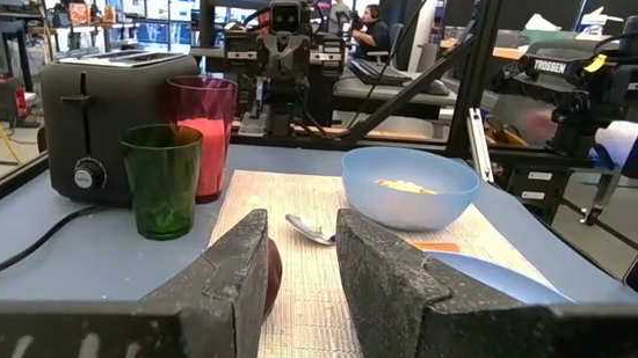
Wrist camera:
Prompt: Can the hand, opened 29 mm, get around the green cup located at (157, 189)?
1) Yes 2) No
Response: 2)

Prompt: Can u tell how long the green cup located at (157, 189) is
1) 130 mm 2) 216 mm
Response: 1)

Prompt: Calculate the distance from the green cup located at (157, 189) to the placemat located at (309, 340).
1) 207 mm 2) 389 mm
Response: 1)

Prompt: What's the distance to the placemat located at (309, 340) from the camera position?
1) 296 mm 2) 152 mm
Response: 1)

